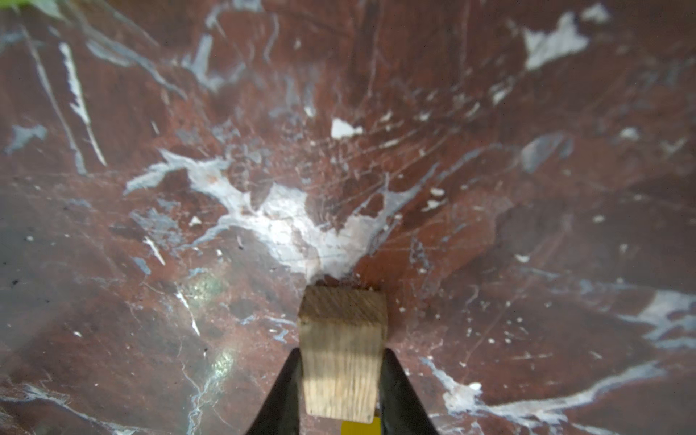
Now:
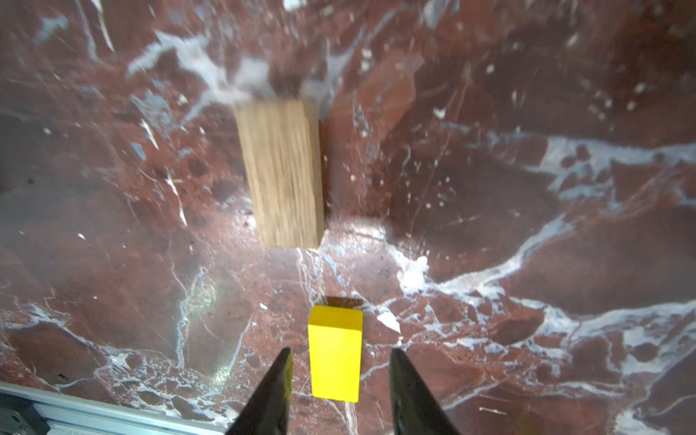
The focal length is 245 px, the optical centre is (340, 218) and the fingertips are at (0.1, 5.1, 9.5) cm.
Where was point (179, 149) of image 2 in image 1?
[192, 268]
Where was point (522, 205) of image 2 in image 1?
[606, 349]
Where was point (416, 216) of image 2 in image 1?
[475, 349]
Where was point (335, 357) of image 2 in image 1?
out of view
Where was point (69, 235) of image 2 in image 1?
[63, 332]
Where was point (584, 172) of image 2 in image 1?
[692, 325]
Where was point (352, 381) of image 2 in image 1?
out of view
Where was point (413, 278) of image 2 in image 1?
[461, 399]
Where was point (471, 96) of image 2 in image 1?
[566, 244]
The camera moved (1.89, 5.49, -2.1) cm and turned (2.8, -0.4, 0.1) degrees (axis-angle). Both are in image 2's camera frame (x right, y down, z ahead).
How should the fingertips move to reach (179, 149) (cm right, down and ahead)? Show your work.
In image 1: (192, 268)
Lens distortion: small
Without the rotation = (192, 268) rotated by (-2.8, 0.4, -0.1) degrees = (193, 281)
Disparity in y = 281 - 149 = 132 px
Pixels from centre = 281 - 218 = 63 px
Depth = (focal length × move down - pixels from centre × move ahead) / disparity = (245 × 5.49 - 63 × (-2.1)) / 132 = (1345.05 - (-132.3)) / 132 = 1477.35 / 132 = 11.2 cm
Right of the camera ≈ -7.3 cm
Down from the camera ≈ -2.9 cm
From the fingertips = (right, down, depth) - fingertips = (-7.3, -2.9, 11.2) - (0.1, 5.1, 9.5) = (-7.4, -8.0, 1.7) cm
Between the fingers? no
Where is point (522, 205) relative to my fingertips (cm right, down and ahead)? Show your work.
In image 1: (606, 349)
Lens distortion: small
Without the rotation = (606, 349) rotated by (-2.8, 0.4, -0.1) degrees = (618, 365)
Disparity in y = 365 - 205 = 160 px
Pixels from centre = 365 - 218 = 147 px
Depth = (focal length × move down - pixels from centre × move ahead) / disparity = (245 × 5.49 - 147 × (-2.1)) / 160 = (1345.05 - (-308.7)) / 160 = 1653.75 / 160 = 10.3 cm
Right of the camera = (x - centre x) × depth / focal length = (522 - 340) × 10.3 / 245 = 7.7 cm
Down from the camera = (y - centre y) × depth / focal length = (205 - 218) × 10.3 / 245 = -0.5 cm
From the fingertips = (right, down, depth) - fingertips = (7.7, -0.5, 10.3) - (0.1, 5.1, 9.5) = (7.6, -5.6, 0.8) cm
Between the fingers? no
